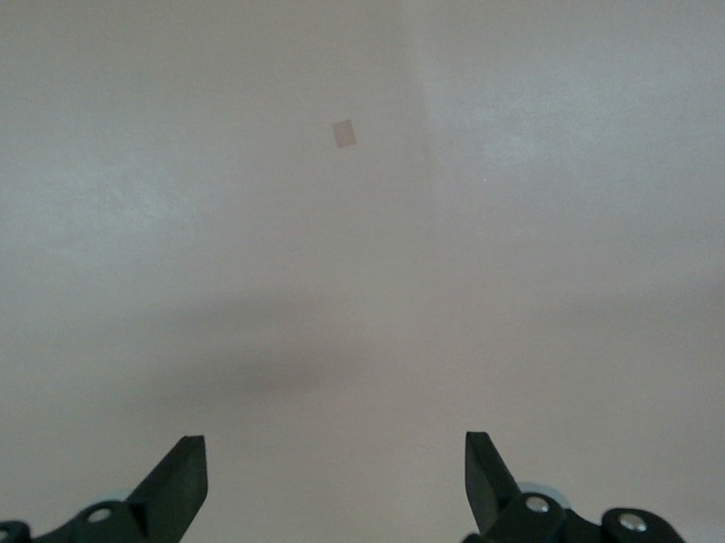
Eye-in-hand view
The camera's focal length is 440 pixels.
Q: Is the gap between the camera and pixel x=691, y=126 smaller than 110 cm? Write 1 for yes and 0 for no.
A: 1
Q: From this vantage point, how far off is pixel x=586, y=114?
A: Maybe 50.6 cm.
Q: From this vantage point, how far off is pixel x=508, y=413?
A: Maybe 57.4 cm.
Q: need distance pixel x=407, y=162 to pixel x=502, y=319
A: Close to 22.8 cm.
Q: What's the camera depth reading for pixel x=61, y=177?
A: 54.2 cm, roughly.
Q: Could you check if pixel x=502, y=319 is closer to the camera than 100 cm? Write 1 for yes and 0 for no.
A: 1
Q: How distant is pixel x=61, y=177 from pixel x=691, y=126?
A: Straight line: 75.8 cm.
